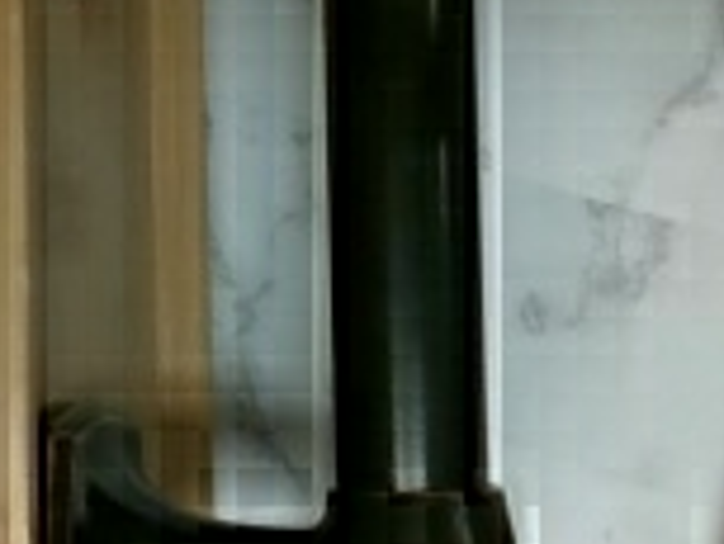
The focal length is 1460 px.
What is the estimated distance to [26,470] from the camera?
16.7cm

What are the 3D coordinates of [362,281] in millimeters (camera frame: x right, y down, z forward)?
(0, 1, 208)

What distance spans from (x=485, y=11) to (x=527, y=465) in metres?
0.090

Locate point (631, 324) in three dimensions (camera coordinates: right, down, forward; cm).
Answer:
(5.1, 1.0, 29.0)

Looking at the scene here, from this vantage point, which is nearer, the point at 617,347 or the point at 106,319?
the point at 106,319

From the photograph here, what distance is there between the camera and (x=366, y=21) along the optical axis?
0.683 feet

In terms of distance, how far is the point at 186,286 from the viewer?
282 mm

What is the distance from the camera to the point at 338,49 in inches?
8.31

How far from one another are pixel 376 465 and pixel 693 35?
12.8 centimetres

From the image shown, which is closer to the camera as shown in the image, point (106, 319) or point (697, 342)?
point (106, 319)

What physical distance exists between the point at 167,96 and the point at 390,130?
0.085 m

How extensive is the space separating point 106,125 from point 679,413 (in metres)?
0.124

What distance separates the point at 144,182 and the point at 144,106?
0.048 ft

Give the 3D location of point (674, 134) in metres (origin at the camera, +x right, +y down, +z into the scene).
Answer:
(0.059, -0.026, 0.291)

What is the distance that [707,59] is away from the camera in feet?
0.954

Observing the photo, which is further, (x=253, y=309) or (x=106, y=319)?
(x=253, y=309)

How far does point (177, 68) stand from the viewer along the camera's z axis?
28.3 centimetres

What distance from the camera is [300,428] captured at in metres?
0.294

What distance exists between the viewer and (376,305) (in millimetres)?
207

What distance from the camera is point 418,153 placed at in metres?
0.207

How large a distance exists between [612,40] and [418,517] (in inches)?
4.97
